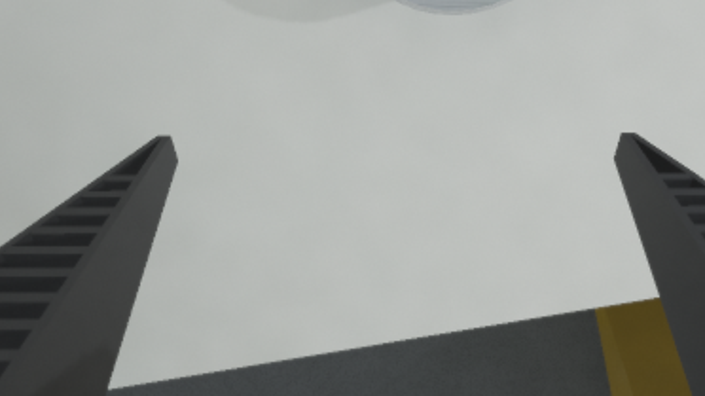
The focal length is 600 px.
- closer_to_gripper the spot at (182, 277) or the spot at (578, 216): The spot at (578, 216)
